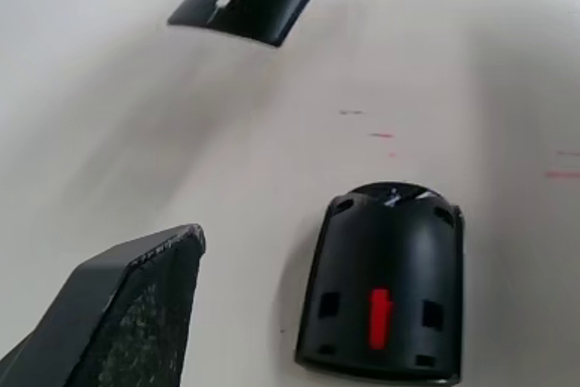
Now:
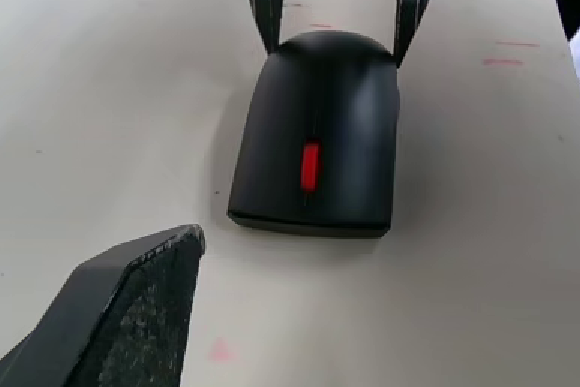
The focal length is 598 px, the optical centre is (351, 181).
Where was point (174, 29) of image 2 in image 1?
[236, 140]
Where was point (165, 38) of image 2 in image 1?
[228, 150]
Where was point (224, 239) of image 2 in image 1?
out of view
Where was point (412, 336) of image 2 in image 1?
out of view
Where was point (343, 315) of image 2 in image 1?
out of view
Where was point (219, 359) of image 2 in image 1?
out of view
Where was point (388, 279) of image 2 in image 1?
out of view
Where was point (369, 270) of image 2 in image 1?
out of view
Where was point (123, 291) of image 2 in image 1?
on the gripper
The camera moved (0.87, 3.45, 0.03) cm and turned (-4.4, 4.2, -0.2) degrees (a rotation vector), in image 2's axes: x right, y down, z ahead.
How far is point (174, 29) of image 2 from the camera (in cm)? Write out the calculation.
In image 1: (236, 140)
Lens distortion: small
With the camera's turn undone = (236, 140) rotated by (4.4, -4.2, 0.2) degrees = (189, 92)
Parallax in y = 92 - 29 = 63 px
Pixels from centre = 92 - 181 = -89 px
Depth = (focal length * move down - pixels from centre * move ahead) / parallax = (598 * 3.45 - (-89) * 0.03) / 63 = (2063.1 - (-2.67)) / 63 = 2065.77 / 63 = 32.8 cm
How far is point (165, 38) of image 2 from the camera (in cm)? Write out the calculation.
In image 1: (228, 150)
Lens distortion: small
With the camera's turn undone = (228, 150) rotated by (4.4, -4.2, 0.2) degrees = (181, 102)
Parallax in y = 102 - 38 = 64 px
Pixels from centre = 102 - 181 = -79 px
Depth = (focal length * move down - pixels from centre * move ahead) / parallax = (598 * 3.45 - (-79) * 0.03) / 64 = (2063.1 - (-2.37)) / 64 = 2065.47 / 64 = 32.3 cm
